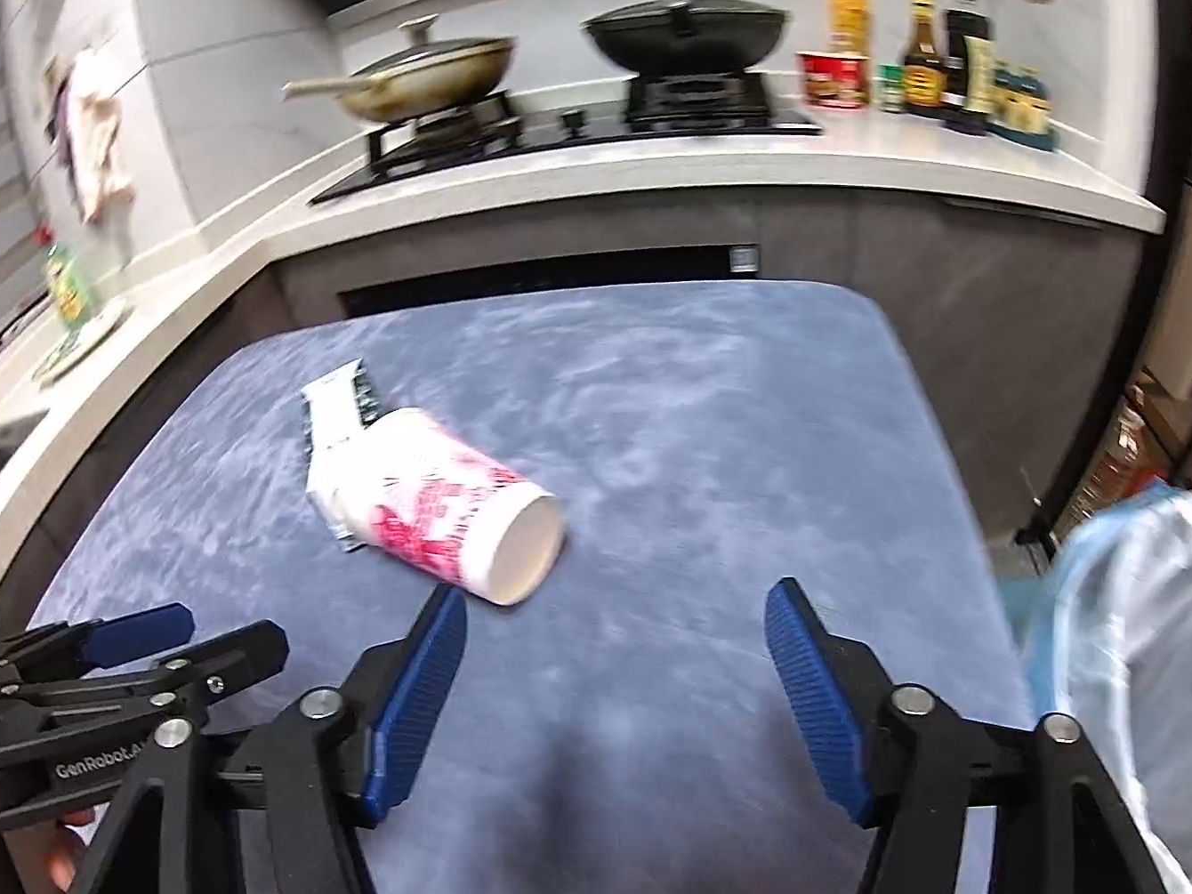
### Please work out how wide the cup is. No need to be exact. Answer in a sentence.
The breadth of the cup is about 0.06 m.

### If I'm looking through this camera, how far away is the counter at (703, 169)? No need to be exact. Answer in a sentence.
The picture puts the counter at a depth of 0.56 m.

